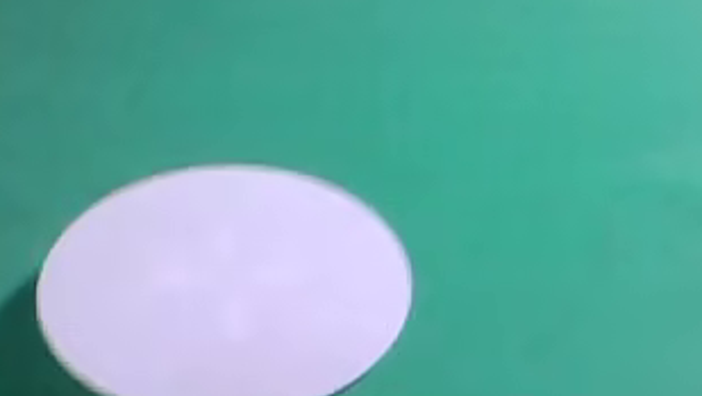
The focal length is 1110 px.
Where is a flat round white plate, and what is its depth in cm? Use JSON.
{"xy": [221, 290], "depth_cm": 36.0}
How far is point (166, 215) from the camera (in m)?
0.39
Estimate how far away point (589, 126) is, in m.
0.44
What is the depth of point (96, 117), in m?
0.46
